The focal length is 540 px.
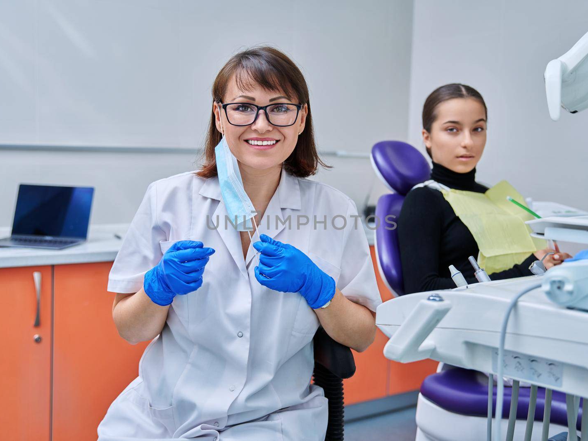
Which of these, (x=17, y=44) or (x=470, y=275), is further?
(x=17, y=44)

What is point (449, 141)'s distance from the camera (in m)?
1.80

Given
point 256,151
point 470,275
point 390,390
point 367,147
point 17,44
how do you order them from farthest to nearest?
point 367,147
point 390,390
point 17,44
point 470,275
point 256,151

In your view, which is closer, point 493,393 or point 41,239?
point 493,393

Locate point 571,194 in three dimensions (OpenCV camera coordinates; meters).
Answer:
(1.17, -0.11, 2.25)

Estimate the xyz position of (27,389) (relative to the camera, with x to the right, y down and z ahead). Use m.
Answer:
(-0.85, 0.54, 1.72)

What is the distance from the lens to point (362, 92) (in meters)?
2.89

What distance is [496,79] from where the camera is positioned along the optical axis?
257 centimetres

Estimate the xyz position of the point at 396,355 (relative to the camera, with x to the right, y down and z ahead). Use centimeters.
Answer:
(15, 19, 76)

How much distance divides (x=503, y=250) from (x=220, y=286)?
1.03m

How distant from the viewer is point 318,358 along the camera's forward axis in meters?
1.22

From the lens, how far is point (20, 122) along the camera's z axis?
81.1 inches

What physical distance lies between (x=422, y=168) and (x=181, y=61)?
1.16 m

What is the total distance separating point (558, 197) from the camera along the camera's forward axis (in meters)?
2.30

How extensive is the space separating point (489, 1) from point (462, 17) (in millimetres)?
184

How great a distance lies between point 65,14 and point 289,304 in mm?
1615

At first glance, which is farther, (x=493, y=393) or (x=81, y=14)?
(x=81, y=14)

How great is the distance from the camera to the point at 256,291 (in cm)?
117

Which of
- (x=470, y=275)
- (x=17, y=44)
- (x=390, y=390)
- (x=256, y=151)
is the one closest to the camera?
(x=256, y=151)

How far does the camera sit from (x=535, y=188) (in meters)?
2.39

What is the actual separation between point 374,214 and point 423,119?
3.24 feet

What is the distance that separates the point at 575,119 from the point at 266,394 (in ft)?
5.93

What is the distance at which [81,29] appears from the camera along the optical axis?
2129 millimetres
